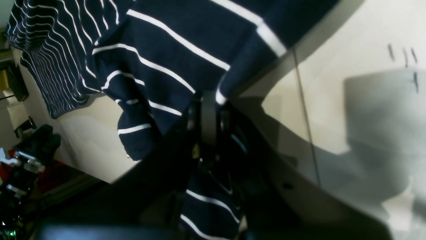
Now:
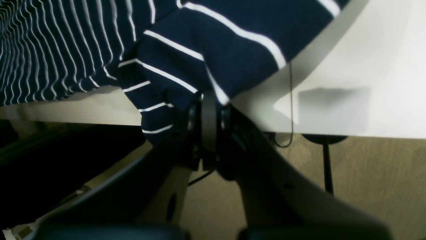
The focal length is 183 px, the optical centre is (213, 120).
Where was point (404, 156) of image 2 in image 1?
out of view
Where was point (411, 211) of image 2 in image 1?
out of view
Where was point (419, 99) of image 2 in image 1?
out of view
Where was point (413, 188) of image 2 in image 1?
out of view
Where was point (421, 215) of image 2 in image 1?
out of view
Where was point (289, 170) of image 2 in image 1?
on the gripper
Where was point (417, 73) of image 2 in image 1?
out of view
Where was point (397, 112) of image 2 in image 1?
out of view
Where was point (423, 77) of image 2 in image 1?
out of view
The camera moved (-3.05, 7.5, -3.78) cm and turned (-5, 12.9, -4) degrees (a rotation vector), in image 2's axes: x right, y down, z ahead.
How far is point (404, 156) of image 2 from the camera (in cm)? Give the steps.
Match in image 1: out of view, so can't triangulate
Depth by eye ≈ 74.9 cm
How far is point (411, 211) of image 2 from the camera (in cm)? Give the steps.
Match in image 1: out of view, so can't triangulate
Depth by eye ≈ 81.7 cm
